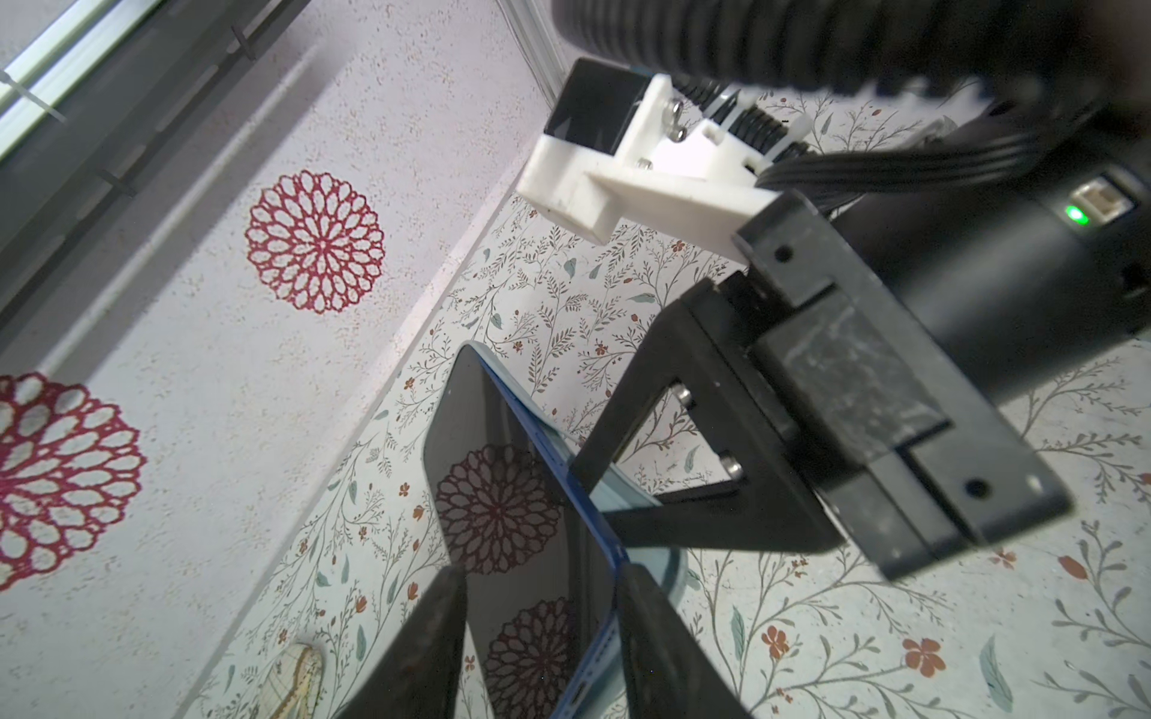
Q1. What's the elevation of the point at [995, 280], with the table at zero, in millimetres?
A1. 254 mm

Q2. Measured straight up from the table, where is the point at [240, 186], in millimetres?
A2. 263 mm

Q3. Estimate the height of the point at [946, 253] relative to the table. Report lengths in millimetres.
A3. 257 mm

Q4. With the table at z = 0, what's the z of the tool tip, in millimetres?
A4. 254 mm

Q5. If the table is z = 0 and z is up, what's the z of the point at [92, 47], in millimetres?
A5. 400 mm

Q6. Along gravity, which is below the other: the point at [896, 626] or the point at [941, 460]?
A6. the point at [896, 626]

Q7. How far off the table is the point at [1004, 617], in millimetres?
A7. 0 mm

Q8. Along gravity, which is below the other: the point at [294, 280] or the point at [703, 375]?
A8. the point at [294, 280]

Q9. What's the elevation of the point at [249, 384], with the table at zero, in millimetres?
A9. 136 mm

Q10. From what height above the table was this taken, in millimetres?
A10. 347 mm

